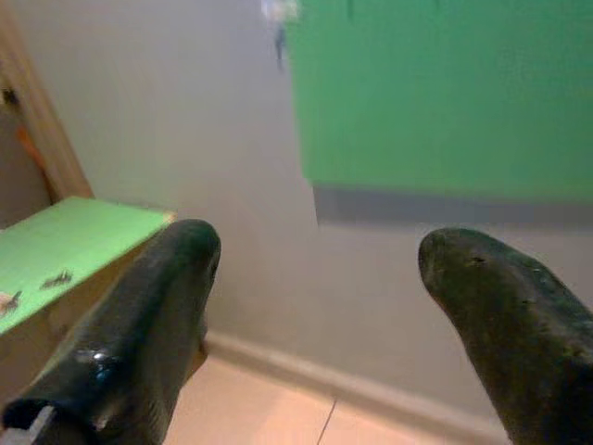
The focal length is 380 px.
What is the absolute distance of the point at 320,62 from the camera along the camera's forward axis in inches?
19.29

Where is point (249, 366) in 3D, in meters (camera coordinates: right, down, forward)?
(-0.127, 0.403, 0.984)

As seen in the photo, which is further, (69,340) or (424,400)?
(424,400)

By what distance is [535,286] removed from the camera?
0.069 metres

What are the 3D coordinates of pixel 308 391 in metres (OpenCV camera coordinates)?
(0.026, 0.433, 0.906)

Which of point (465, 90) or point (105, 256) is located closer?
point (465, 90)

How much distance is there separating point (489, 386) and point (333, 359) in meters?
0.825

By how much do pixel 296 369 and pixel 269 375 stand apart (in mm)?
97

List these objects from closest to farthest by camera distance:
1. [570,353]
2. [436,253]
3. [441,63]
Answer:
1. [570,353]
2. [436,253]
3. [441,63]

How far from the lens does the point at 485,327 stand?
74 millimetres

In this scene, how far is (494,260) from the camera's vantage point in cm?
7.7

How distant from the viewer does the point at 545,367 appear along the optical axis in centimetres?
6.0

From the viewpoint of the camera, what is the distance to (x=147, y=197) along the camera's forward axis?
858 millimetres

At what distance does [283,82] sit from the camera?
0.537 metres

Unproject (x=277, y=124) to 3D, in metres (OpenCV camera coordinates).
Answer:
(-0.031, -0.143, 0.582)

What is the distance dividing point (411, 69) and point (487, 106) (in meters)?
0.097

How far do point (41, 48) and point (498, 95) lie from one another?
0.913m

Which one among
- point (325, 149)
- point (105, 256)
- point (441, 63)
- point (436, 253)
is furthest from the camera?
point (105, 256)

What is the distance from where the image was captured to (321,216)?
63.6cm

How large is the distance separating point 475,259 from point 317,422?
35.16 inches

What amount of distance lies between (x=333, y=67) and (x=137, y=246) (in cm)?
52.8

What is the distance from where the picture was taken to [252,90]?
57.2 centimetres

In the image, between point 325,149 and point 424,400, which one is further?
point 424,400
